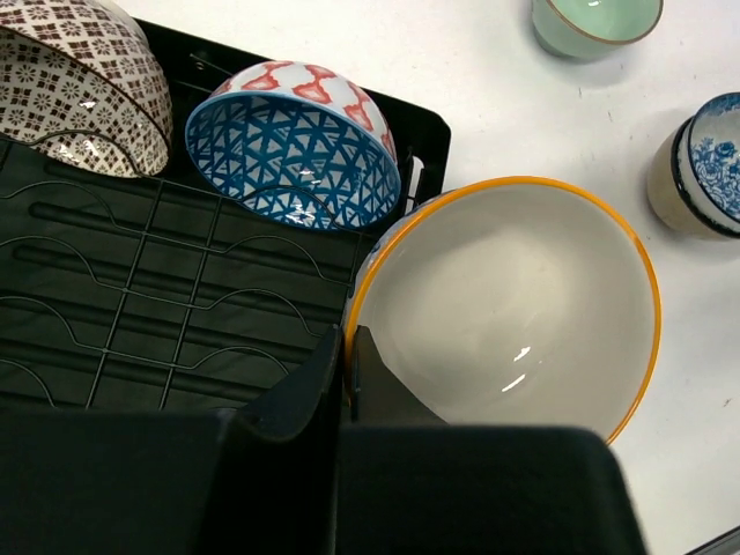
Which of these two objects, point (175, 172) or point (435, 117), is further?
point (175, 172)

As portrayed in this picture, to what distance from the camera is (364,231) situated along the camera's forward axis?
1.060 feet

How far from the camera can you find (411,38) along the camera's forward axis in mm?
403

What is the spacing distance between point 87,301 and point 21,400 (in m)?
0.07

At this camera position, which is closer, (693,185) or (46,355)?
(46,355)

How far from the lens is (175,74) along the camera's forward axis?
283 mm

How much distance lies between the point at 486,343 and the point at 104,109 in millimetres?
267

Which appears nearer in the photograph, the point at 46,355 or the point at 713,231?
the point at 46,355

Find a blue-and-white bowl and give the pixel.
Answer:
(700, 168)

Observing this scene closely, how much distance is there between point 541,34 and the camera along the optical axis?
40.4cm

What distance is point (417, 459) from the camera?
0.03 meters

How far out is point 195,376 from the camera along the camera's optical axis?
0.29m

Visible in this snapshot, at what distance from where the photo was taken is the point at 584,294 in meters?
0.18

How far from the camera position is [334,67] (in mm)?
382

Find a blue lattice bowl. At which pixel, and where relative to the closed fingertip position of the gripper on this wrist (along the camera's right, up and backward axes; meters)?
(295, 145), offset (-0.041, 0.105, -0.142)

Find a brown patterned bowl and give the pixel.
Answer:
(75,75)

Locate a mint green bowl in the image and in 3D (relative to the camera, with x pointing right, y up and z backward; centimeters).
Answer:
(596, 23), at (21.4, 24.1, -42.0)

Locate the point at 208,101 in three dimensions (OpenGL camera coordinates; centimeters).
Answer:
(-7.4, 8.3, -20.8)

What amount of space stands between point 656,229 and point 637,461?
0.21m

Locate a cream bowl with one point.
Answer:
(509,312)

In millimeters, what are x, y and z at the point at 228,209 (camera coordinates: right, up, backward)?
(-96, 49, -311)

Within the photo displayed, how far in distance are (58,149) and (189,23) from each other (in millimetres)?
163
